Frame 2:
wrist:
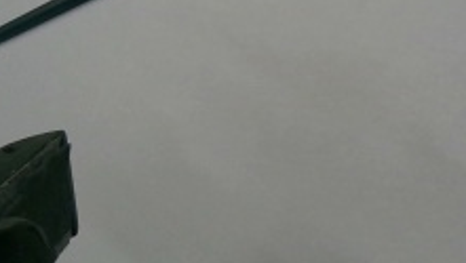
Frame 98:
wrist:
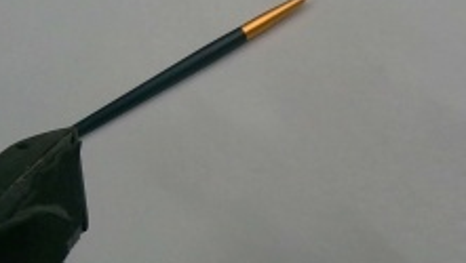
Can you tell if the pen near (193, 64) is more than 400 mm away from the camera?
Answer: no
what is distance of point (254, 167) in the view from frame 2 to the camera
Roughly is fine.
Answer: around 184 mm
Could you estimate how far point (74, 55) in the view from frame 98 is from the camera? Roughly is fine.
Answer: around 227 mm
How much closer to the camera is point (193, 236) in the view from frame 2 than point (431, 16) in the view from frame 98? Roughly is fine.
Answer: 47 mm
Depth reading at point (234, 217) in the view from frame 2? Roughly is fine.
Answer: around 173 mm
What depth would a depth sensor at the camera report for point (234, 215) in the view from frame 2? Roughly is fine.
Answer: around 173 mm
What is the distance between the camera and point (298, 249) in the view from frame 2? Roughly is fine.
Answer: around 165 mm
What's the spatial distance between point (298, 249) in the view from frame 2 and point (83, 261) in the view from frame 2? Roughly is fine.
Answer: around 77 mm
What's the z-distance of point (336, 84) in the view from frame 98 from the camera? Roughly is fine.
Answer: around 204 mm
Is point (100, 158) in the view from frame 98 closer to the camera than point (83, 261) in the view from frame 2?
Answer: no
